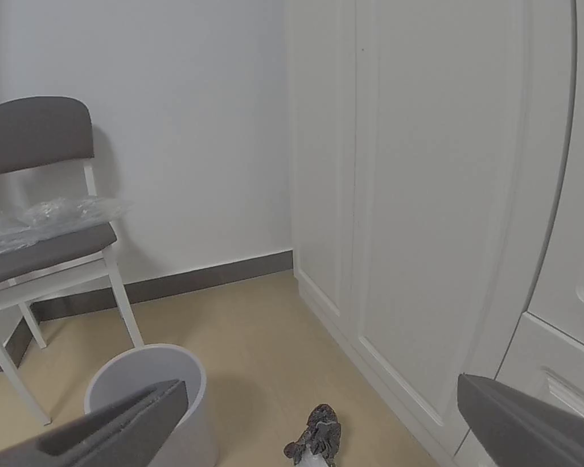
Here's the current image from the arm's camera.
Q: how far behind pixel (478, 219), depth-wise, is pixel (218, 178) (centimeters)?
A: 75.6 cm.
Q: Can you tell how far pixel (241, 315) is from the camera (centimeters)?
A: 104.4 cm.
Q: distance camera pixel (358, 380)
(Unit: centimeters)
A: 73.5 cm.
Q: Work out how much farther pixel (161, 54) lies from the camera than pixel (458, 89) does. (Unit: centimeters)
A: 54.5 cm.
